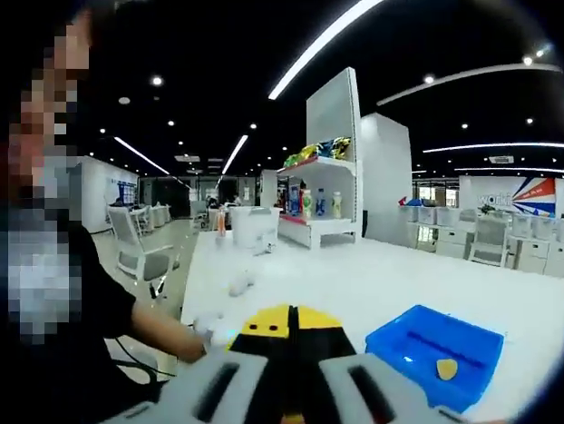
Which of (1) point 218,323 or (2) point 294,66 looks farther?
(2) point 294,66

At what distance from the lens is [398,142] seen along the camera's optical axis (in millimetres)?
2876

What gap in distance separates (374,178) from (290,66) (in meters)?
2.042

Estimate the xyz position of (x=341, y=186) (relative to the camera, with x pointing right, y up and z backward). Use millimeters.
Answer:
(415, 180, -1287)

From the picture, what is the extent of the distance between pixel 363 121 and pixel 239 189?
5.003 m

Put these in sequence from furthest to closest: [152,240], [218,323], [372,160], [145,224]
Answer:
[145,224] > [152,240] > [372,160] > [218,323]

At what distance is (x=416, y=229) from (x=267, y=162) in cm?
514.4

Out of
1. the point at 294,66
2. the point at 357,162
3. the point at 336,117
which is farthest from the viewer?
the point at 294,66

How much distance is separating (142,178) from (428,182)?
11132 millimetres

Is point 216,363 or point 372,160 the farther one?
point 372,160

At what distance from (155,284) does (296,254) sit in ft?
4.723

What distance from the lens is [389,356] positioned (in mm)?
184

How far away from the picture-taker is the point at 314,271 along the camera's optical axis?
75.6 centimetres

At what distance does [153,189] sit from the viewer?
6286mm

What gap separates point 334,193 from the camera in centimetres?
124.6

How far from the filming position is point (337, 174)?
1302 mm

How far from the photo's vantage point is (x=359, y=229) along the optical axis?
121.5 centimetres

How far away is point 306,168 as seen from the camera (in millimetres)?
1291

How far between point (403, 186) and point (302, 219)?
2.776m

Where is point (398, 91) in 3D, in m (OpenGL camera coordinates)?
(1.817, 1.957, -2.180)

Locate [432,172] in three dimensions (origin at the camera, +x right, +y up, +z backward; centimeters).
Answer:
(544.2, 149.1, -524.2)

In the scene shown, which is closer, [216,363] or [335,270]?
[216,363]

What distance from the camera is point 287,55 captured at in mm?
1892
